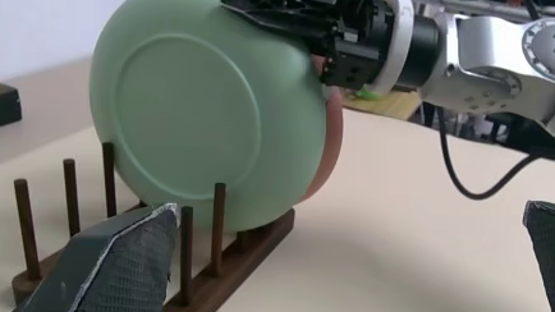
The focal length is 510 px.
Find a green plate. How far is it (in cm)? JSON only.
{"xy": [205, 100], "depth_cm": 33.9}
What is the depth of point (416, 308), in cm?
39.1
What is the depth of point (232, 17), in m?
0.324
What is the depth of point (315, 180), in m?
0.402
